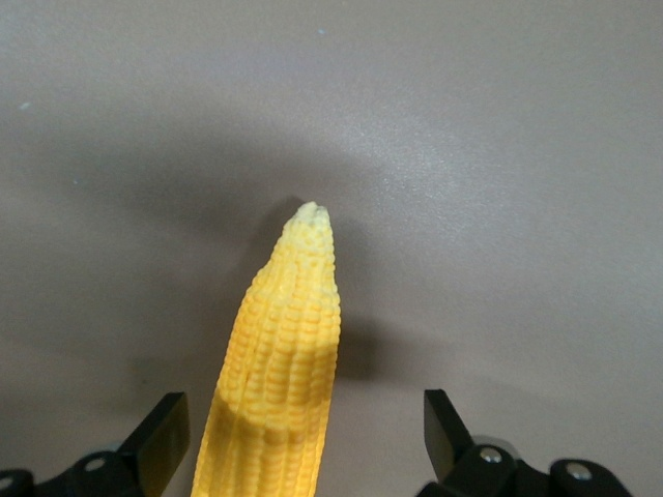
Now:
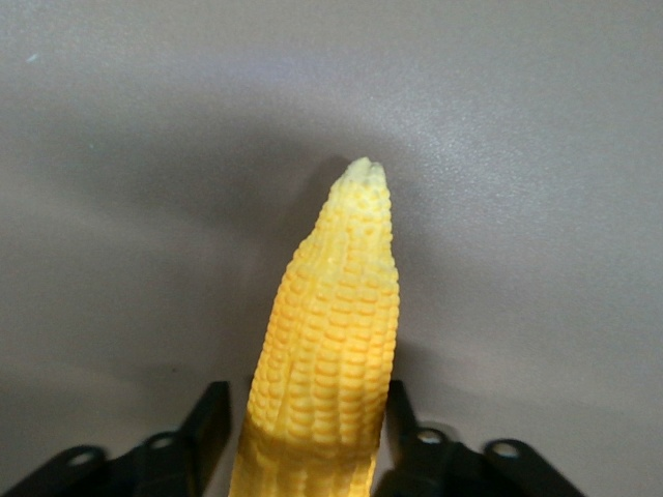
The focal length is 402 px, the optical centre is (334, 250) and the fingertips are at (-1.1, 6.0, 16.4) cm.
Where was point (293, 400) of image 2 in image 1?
[248, 405]
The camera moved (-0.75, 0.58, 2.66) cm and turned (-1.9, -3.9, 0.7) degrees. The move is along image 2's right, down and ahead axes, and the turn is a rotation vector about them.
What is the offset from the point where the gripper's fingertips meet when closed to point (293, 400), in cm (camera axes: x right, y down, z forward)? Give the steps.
Same point in image 1: (248, 405)
Lens distortion: small
Without the rotation = (248, 405) rotated by (1.9, 3.9, -0.7) degrees = (279, 389)
Shift in x = 279 - 293 = -14 px
Pixels from centre = 279 - 334 = -55 px
Depth = (focal length * move right - pixels from centre * move ahead) / shift = (402 * (-0.75) - (-55) * 2.66) / (-14) = (-301.5 - (-146.3)) / (-14) = -155.2 / (-14) = 11.1 cm
Right of the camera = (x - centre x) * depth / focal length = (293 - 334) * 11.1 / 402 = -1.1 cm
Down from the camera = (y - centre y) * depth / focal length = (400 - 250) * 11.1 / 402 = 4.1 cm
From the fingertips = (right, down, depth) - fingertips = (-1.1, 4.1, 11.1) - (-1.1, 6.0, 16.4) = (0.0, -1.9, -5.3) cm
Between the fingers? no
